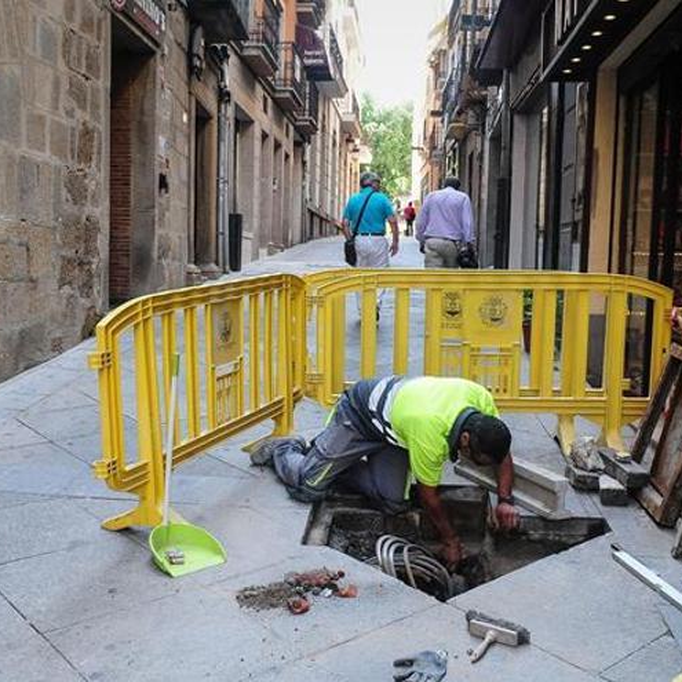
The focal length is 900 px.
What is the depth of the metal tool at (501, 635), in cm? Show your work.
Edges: (468, 632), (530, 632)
True span parallel to the image plane ~ 21.6 cm
Apparent span = 530 - 468 = 62 px
Depth = focal length * true span / apparent span = 900 * 21.6 / 62 = 313.5 cm
